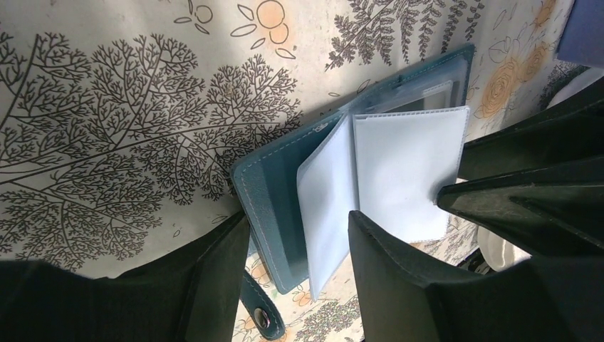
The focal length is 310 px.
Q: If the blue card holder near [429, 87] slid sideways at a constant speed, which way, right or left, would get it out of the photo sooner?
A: right
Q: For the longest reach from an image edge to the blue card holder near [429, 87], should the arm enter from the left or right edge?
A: left
